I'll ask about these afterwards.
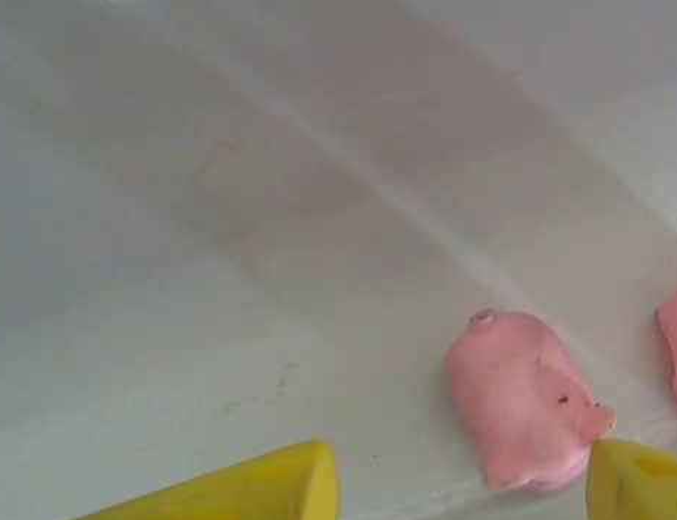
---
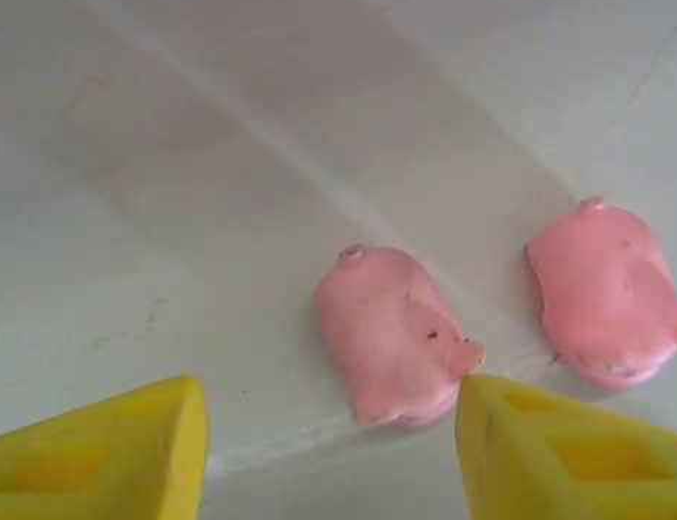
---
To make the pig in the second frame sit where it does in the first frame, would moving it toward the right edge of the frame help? Yes.
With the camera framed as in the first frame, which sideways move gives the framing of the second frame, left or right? Right.
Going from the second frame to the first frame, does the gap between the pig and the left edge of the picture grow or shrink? Grow.
